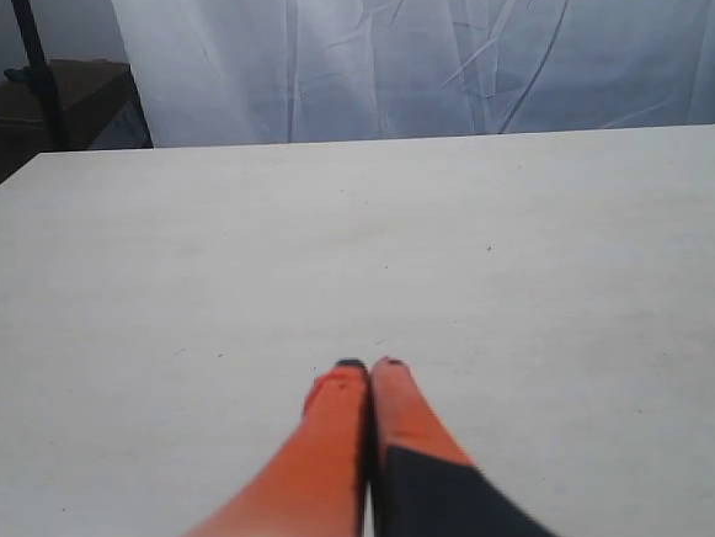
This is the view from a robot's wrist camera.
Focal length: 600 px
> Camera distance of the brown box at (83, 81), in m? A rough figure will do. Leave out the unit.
0.92
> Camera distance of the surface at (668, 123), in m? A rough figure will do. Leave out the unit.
0.77
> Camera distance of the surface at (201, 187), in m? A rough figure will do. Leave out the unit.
0.60
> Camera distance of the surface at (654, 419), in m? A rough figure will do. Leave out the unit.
0.34
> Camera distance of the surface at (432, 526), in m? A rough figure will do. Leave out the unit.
0.07
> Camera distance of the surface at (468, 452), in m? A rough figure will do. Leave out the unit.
0.33
